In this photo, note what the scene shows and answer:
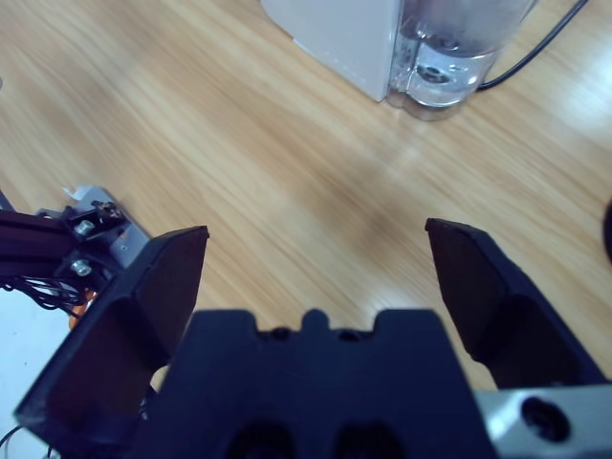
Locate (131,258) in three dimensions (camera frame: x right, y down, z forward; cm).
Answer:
(-20.0, 1.7, 31.0)

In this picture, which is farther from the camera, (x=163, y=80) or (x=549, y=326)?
(x=163, y=80)

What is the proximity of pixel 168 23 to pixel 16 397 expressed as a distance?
497mm

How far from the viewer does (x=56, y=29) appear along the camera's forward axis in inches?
14.74

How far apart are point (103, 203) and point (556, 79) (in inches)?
18.67

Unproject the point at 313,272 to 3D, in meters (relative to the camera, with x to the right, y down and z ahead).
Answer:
(-0.001, 0.030, 0.286)

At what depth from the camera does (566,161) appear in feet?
0.859

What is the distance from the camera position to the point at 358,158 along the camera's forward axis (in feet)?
0.958

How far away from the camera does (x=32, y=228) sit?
0.808 feet

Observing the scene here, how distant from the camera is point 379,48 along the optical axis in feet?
0.735

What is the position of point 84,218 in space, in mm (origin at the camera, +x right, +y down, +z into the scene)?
(-242, -26, 297)

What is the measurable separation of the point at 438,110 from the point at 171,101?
29.4cm

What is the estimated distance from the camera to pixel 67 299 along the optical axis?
287 mm

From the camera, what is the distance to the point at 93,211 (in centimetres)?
29.9

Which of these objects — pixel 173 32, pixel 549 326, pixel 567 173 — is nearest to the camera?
pixel 549 326

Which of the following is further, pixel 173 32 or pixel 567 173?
pixel 173 32

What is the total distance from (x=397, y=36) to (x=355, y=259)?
0.186 m

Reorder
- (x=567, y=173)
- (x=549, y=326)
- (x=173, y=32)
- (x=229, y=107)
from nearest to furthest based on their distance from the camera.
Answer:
(x=549, y=326) → (x=567, y=173) → (x=229, y=107) → (x=173, y=32)

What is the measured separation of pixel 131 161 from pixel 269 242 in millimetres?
196

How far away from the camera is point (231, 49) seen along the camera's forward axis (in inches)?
12.89

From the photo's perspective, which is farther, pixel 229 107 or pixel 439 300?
pixel 229 107

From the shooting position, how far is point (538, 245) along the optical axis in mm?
259

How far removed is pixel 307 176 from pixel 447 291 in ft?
0.722
